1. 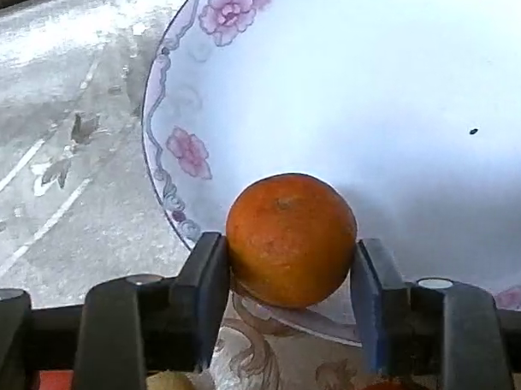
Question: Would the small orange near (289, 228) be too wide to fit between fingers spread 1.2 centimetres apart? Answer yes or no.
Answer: Yes.

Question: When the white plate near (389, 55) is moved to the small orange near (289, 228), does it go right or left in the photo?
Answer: left

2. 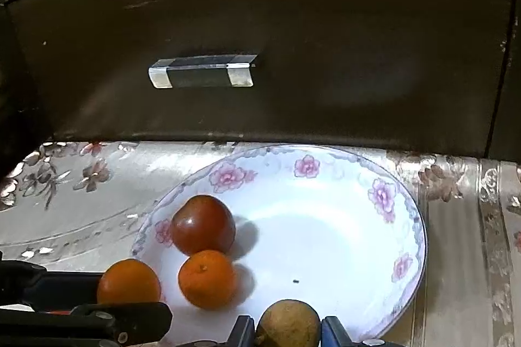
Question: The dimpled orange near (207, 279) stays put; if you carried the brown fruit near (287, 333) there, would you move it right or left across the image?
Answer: left

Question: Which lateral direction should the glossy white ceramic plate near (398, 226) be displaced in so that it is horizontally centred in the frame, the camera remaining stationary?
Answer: left

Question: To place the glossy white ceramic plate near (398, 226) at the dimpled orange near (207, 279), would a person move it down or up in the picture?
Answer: down

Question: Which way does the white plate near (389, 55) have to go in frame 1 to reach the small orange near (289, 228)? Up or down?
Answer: down

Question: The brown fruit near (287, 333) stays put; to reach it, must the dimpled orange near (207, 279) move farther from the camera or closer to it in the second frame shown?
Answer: closer

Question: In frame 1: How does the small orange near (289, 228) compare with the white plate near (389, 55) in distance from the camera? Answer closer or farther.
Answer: closer

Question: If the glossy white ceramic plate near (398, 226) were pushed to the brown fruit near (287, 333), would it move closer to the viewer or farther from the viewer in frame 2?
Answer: closer

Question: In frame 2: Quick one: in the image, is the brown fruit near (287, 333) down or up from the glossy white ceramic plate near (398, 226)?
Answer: down

